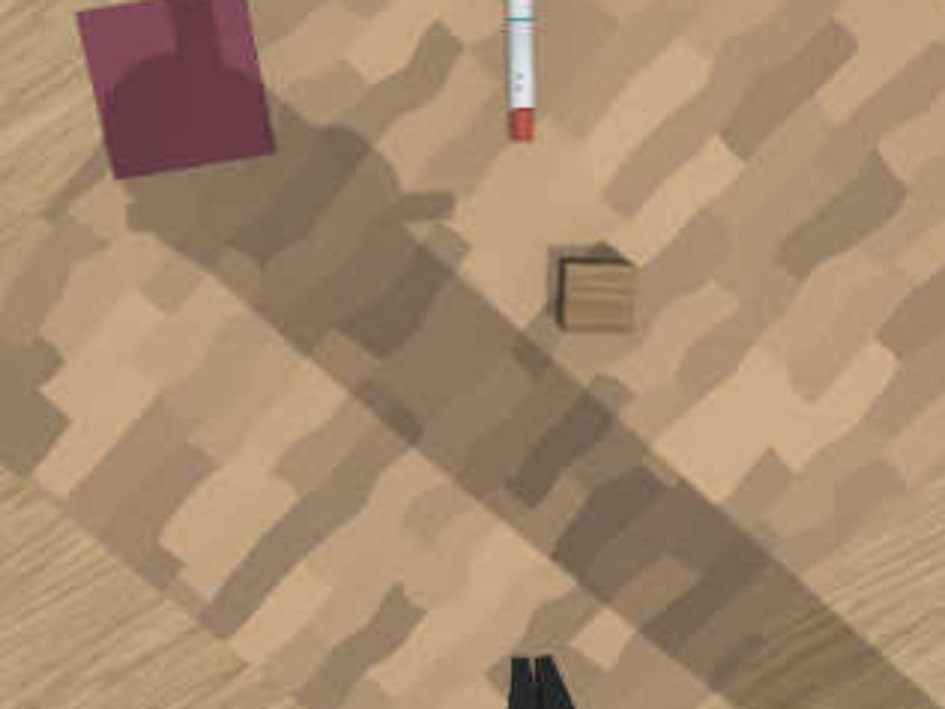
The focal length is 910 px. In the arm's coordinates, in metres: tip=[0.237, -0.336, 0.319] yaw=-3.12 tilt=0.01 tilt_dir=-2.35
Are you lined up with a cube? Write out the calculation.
Cube: pixel (596, 294)
Going straight down, the gripper lands at: (482, 363)
Gap right in the image ~ 0.051 m
Gap up in the image ~ 0.036 m
Image right, in the arm's axes = (cos(yaw), sin(yaw)) = (cos(-3.12), sin(-3.12)) = (-1.000, -0.022)
Image up, in the arm's axes = (-sin(yaw), cos(yaw)) = (0.022, -1.000)
Move = gap right * image right + gap up * image up = 0.051 * (-1.000, -0.022) + 0.036 * (0.022, -1.000) = (-0.050, -0.037) m
New position = tip + move = (0.237, -0.336) + (-0.050, -0.037) = (0.187, -0.373) m
Length of the move = sqrt((-0.050)**2 + (-0.037)**2) = 0.062 m
Lined up (within 0.02 m)? 0.062 >= 0.02, so no
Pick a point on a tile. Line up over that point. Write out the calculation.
Tile: pixel (177, 82)
Going straight down, the gripper lands at: (482, 363)
Gap right in the image ~ -0.131 m
Gap up in the image ~ 0.135 m
Image right, in the arm's axes = (cos(yaw), sin(yaw)) = (cos(-3.12), sin(-3.12)) = (-1.000, -0.022)
Image up, in the arm's axes = (-sin(yaw), cos(yaw)) = (0.022, -1.000)
Move = gap right * image right + gap up * image up = -0.131 * (-1.000, -0.022) + 0.135 * (0.022, -1.000) = (0.134, -0.132) m
New position = tip + move = (0.237, -0.336) + (0.134, -0.132) = (0.371, -0.468) m
Length of the move = sqrt(0.134**2 + (-0.132)**2) = 0.188 m
Lined up before moving (within 0.02 m)? 0.188 >= 0.02, so no
